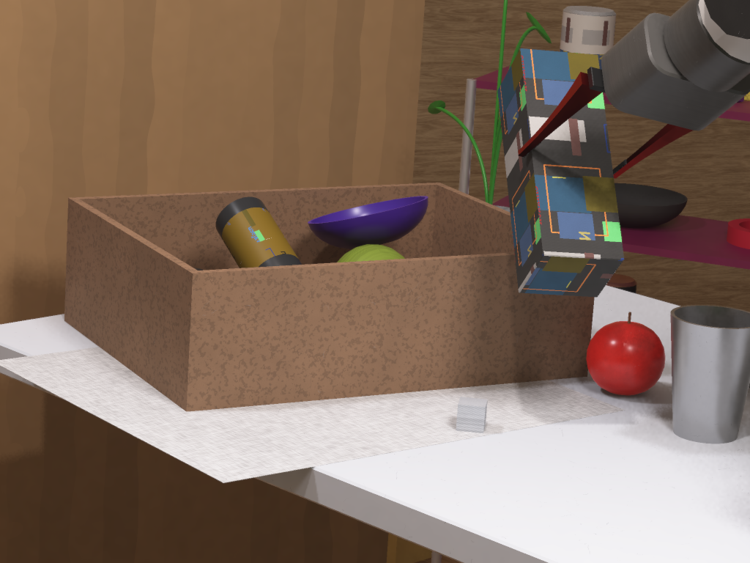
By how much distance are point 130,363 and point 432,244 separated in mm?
427

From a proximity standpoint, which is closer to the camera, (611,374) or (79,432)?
(611,374)

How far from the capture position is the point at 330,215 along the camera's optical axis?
2264mm

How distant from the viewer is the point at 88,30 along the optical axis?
231.1 centimetres

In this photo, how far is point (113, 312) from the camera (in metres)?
2.084

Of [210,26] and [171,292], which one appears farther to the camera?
[210,26]

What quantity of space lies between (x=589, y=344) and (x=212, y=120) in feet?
1.879

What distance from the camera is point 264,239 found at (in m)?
2.112

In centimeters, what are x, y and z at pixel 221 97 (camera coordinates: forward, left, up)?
(245.5, 16.3, 19.5)

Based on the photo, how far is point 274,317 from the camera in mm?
1962

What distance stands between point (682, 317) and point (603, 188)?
0.496ft

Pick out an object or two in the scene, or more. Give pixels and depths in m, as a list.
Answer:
- cup (709, 372): 1.931 m
- block (472, 415): 1.937 m

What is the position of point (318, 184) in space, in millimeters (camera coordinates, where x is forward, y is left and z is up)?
(2584, 64, 109)

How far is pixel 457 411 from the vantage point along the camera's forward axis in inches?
76.28

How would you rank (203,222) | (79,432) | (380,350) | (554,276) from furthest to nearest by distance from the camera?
(79,432)
(203,222)
(380,350)
(554,276)

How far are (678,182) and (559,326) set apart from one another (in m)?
3.183

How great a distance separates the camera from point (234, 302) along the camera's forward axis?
1.941 m

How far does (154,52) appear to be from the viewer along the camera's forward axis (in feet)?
7.799
